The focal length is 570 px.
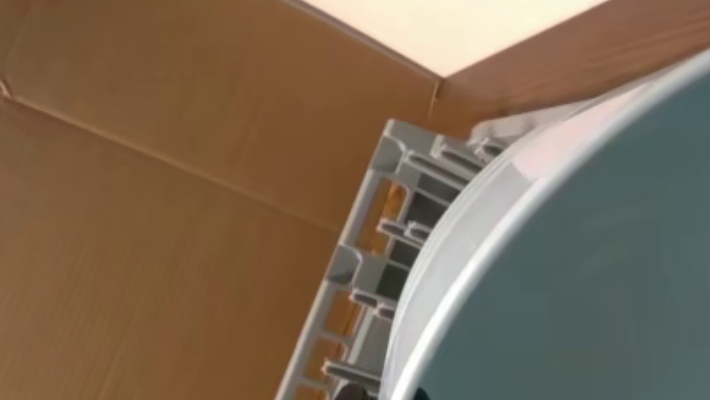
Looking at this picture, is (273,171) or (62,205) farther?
(273,171)

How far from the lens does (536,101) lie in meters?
0.467

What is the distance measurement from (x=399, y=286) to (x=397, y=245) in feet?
0.108

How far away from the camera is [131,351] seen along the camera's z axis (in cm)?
59.1

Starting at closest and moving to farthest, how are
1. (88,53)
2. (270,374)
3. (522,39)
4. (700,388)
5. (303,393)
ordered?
(700,388) < (303,393) < (522,39) < (88,53) < (270,374)

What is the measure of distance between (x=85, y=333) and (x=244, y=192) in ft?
0.688

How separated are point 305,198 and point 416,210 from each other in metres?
0.208

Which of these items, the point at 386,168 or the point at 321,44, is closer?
the point at 386,168

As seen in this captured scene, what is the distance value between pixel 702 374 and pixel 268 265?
52.9 cm

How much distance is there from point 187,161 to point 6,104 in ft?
0.560

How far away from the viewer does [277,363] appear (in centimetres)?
63.5

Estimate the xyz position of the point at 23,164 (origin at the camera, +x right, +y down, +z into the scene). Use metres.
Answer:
(-0.315, -0.033, 0.561)

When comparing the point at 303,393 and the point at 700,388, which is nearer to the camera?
the point at 700,388

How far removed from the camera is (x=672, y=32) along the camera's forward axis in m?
0.348

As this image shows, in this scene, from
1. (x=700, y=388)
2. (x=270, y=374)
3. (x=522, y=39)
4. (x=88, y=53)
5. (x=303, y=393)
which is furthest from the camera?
(x=270, y=374)

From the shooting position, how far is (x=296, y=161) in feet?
2.104

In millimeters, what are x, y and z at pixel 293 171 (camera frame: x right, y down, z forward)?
(-67, -31, 641)

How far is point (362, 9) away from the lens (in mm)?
603

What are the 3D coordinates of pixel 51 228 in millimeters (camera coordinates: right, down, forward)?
(-293, 28, 569)

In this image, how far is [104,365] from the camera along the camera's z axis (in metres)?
0.583

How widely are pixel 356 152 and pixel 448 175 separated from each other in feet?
0.760

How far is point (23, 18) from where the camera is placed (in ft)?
1.839

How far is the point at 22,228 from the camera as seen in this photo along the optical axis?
1.840ft
